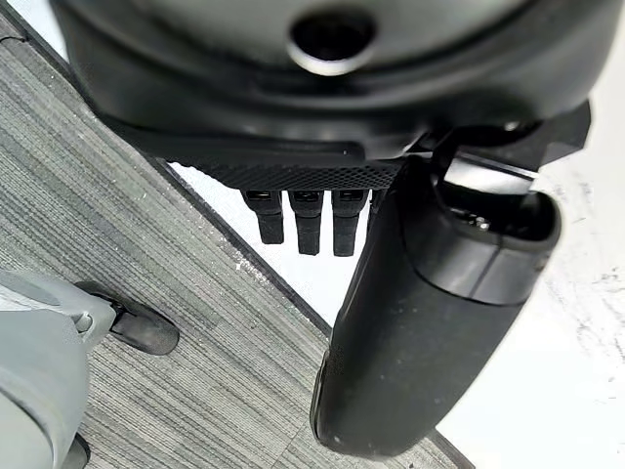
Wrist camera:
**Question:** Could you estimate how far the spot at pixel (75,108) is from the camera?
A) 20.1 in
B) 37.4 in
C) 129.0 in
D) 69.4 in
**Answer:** A)

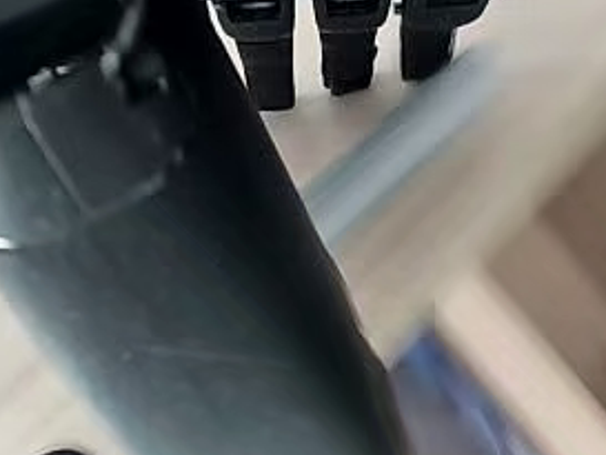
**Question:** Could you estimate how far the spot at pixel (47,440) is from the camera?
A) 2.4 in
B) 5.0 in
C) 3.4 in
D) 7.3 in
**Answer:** B)

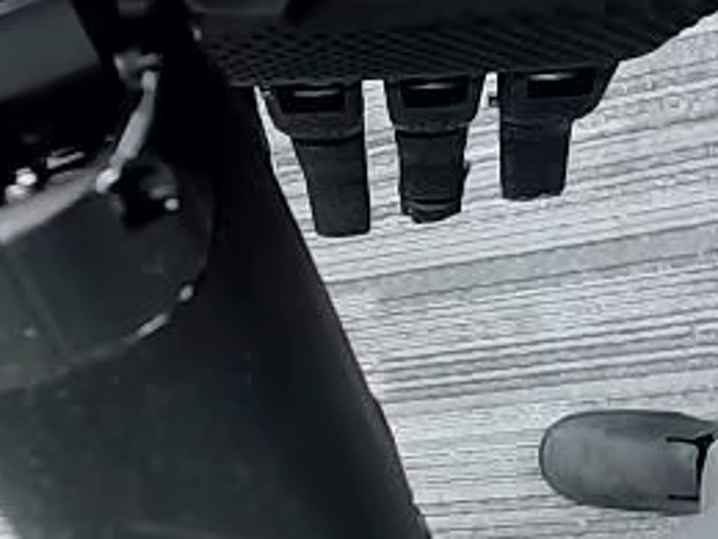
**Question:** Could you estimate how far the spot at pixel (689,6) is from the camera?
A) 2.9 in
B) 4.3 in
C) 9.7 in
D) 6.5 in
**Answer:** A)

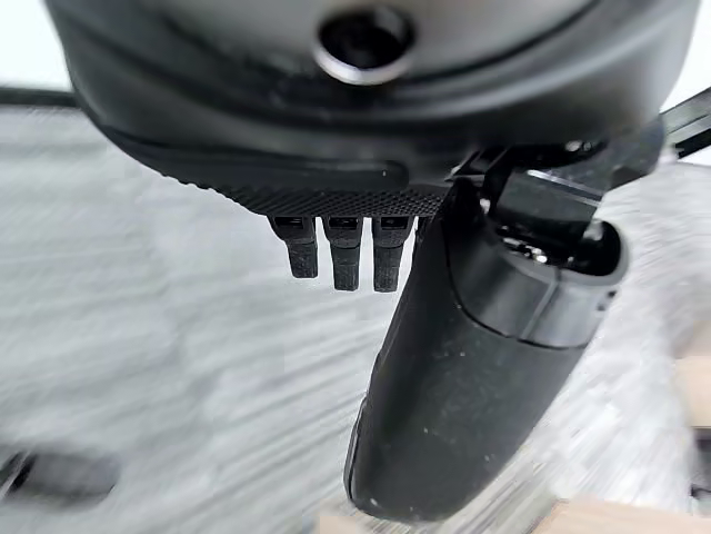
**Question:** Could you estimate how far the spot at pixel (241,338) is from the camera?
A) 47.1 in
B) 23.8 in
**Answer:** B)

